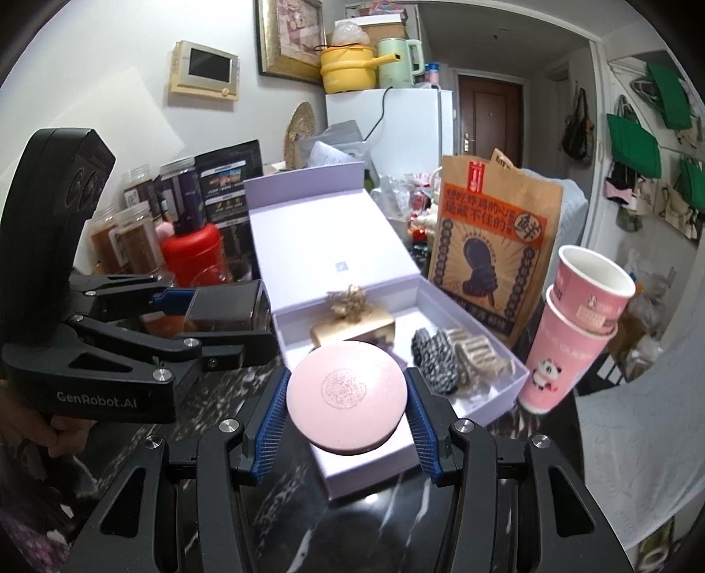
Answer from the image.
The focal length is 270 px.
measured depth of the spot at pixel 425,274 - 50.8 centimeters.
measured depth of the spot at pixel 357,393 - 10.2 centimeters.
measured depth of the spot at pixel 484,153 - 297.0 centimeters.
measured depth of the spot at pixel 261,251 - 39.0 centimeters.
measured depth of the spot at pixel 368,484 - 20.2 centimeters.
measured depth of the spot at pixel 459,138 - 298.0 centimeters.
